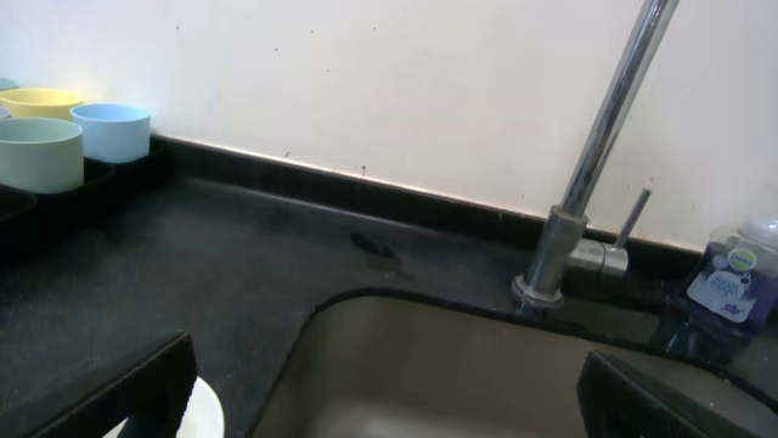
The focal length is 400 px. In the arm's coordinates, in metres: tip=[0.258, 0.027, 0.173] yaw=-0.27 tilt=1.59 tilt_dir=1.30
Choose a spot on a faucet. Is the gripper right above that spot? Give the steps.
Faucet: at (597, 158)
Going straight down, the gripper lands: below the picture
Offset right in the picture ~ 0.182 m
Offset up in the picture ~ 0.265 m
Picture right, in the arm's axes = (cos(yaw), sin(yaw)) = (cos(-0.27), sin(-0.27)) = (0.964, -0.267)
Picture up, in the arm's axes = (-sin(yaw), cos(yaw)) = (0.267, 0.964)
Move = offset right * picture right + offset up * picture up = 0.182 * (0.964, -0.267) + 0.265 * (0.267, 0.964) = (0.246, 0.207) m
New position = tip + move = (0.258, 0.027) + (0.246, 0.207) = (0.504, 0.234) m
Length of the move = sqrt(0.246**2 + 0.207**2) = 0.322 m
Lined up (within 0.02 m)? 0.322 >= 0.02, so no
